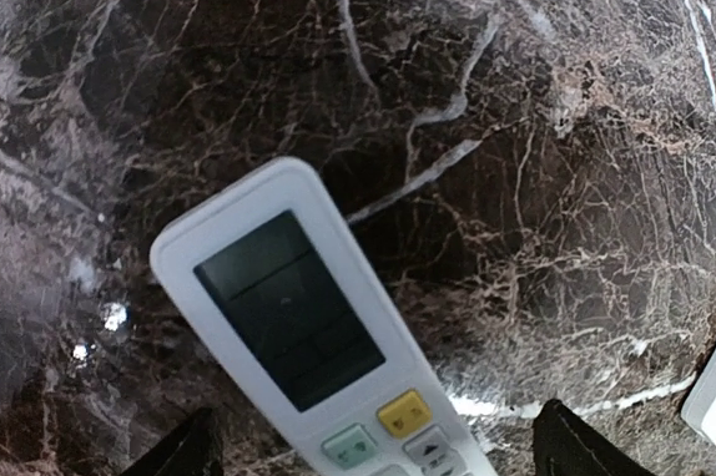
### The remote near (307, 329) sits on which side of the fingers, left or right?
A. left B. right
A.

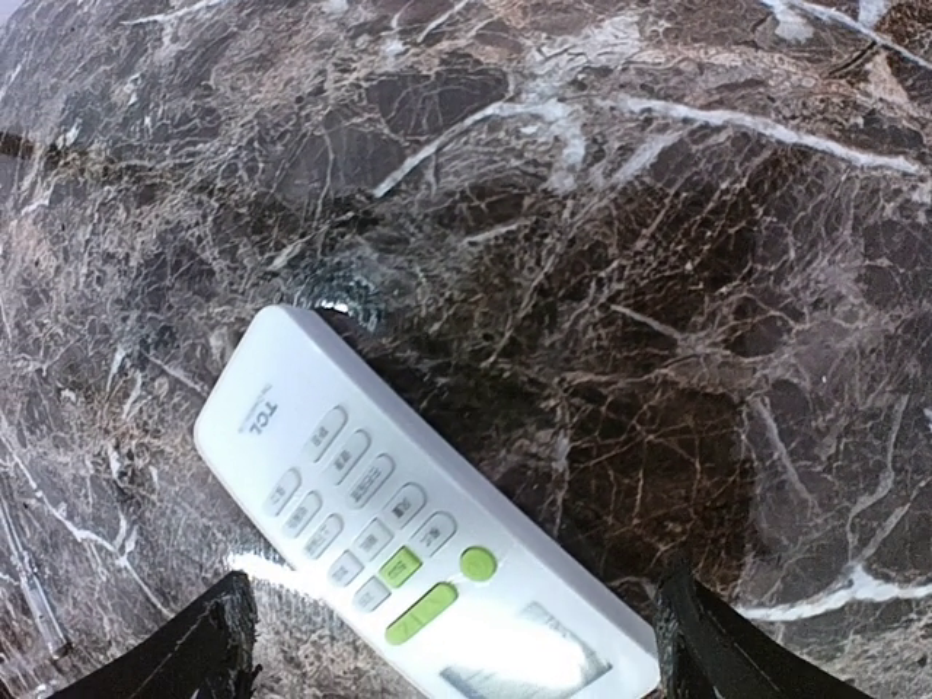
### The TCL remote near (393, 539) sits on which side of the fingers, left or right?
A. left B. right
A.

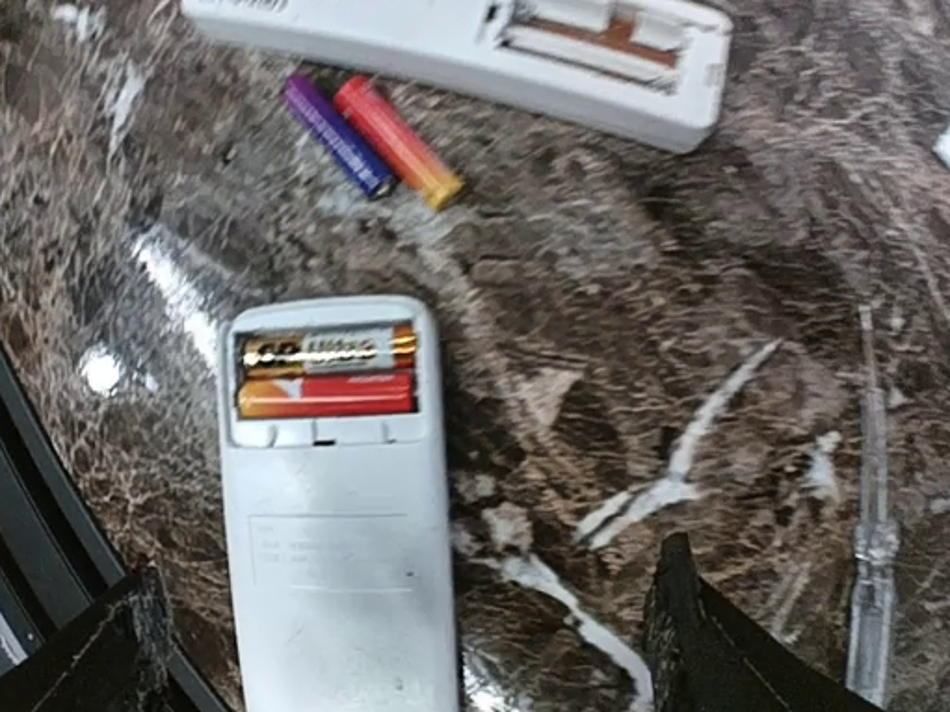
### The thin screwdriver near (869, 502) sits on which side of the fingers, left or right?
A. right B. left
A.

